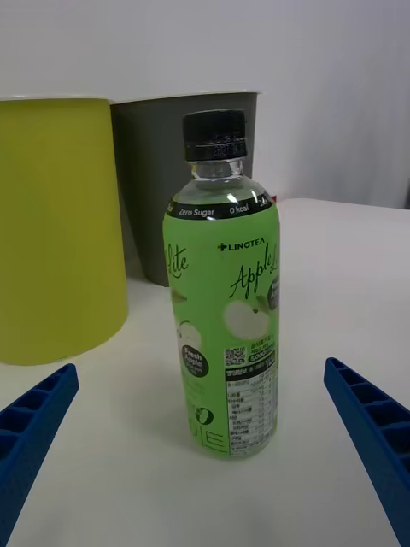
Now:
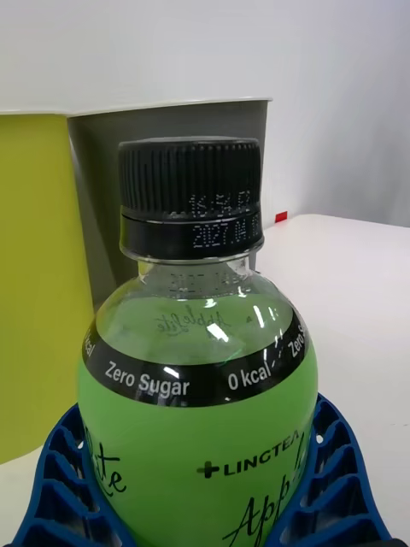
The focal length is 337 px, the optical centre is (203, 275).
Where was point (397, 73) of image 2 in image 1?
[374, 75]
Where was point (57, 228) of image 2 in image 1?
[109, 181]
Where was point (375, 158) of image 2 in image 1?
[356, 151]
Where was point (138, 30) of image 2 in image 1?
[153, 38]
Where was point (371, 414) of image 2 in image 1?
[335, 323]
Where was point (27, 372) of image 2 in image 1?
[86, 285]
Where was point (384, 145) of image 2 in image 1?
[364, 139]
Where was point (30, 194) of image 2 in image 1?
[95, 153]
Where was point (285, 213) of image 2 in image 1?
[275, 197]
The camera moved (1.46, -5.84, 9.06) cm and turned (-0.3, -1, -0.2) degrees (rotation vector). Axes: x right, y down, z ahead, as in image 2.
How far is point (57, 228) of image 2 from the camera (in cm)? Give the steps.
Match in image 1: (109, 181)
Lens distortion: small
Corrected for the turn = (109, 181) rotated by (0.3, 1, 0.2) degrees = (116, 179)
Shift in x = 116 - 57 = 59 px
Pixels from centre = 116 - 203 = -87 px
Depth = (focal length * move right - pixels from centre * move ahead) / shift = (337 * 1.46 - (-87) * 9.06) / 59 = (492.02 - (-788.22)) / 59 = 1280.24 / 59 = 21.7 cm
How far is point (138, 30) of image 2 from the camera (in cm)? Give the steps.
Match in image 1: (153, 38)
Lens distortion: small
Corrected for the turn = (153, 38) rotated by (0.3, 1, 0.2) degrees = (160, 36)
Shift in x = 160 - 138 = 22 px
Pixels from centre = 160 - 203 = -43 px
Depth = (focal length * move right - pixels from centre * move ahead) / shift = (337 * 1.46 - (-43) * 9.06) / 22 = (492.02 - (-389.58)) / 22 = 881.6 / 22 = 40.1 cm
